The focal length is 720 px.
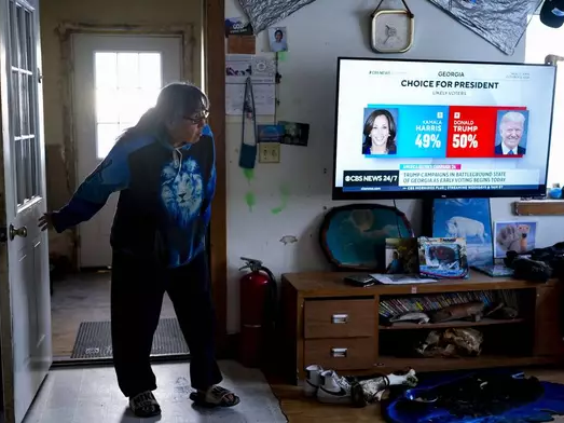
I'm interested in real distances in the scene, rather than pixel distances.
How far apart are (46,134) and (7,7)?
2.99m

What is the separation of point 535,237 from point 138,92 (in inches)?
129

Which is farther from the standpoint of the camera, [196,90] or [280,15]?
[280,15]

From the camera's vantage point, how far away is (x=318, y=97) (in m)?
3.67

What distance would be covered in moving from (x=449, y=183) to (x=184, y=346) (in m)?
1.63

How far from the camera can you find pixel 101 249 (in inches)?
228

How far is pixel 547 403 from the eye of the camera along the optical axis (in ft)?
10.3

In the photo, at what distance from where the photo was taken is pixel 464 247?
3.58 metres

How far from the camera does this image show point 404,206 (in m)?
3.83

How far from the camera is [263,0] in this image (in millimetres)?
3536

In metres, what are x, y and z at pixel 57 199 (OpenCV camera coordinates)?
(-1.76, -0.10, 5.71)

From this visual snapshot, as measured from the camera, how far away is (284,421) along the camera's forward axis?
297cm

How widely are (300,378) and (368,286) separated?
1.72 ft

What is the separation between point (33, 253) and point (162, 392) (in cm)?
84

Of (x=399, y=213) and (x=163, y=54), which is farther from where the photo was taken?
(x=163, y=54)

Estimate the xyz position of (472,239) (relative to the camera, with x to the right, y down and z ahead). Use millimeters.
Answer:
(1017, 147, 3838)

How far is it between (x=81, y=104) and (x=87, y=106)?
52 mm

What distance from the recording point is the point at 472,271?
3698 mm

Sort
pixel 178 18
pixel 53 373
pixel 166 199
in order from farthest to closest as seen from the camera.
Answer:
1. pixel 178 18
2. pixel 53 373
3. pixel 166 199

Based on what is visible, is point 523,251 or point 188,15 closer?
point 523,251

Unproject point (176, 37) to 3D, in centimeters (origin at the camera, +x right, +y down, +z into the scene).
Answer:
(-82, -136, 566)

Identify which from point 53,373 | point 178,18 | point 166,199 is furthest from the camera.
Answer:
point 178,18

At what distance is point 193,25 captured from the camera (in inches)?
223
